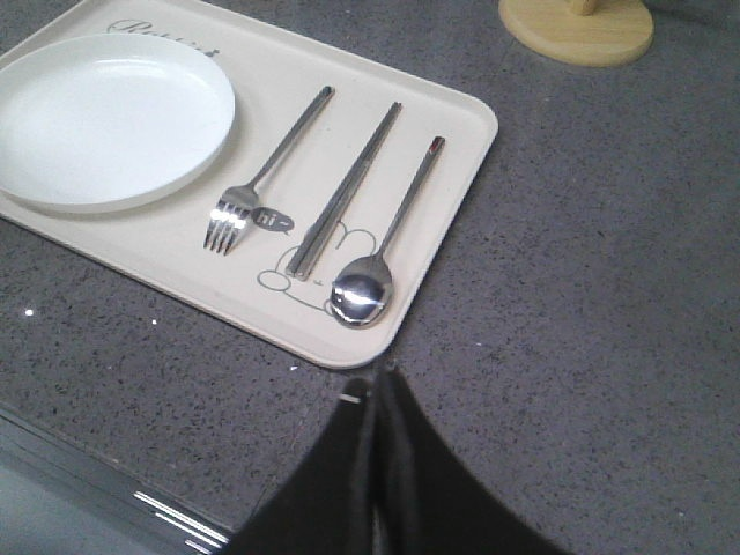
Q1. Which is nearer in depth, pixel (390, 452) or pixel (629, 398)?
A1. Pixel (390, 452), by the look of it.

Q2. I want to know how far pixel (464, 416) is from the camera.
A2. Somewhere near 12.7 inches.

Q3. How far from the camera would you say pixel (601, 322) is?
A3. That's 14.3 inches.

Q4. Which of pixel (638, 376) and pixel (628, 223) is the camera farther from?
A4. The more distant is pixel (628, 223).

Q5. I'd like the distance from the camera to pixel (303, 156).
A5. 16.9 inches, roughly.

Q6. Could you tell me how far apart pixel (464, 416) and pixel (390, 452) really are?
A6. The distance is about 9.8 inches.

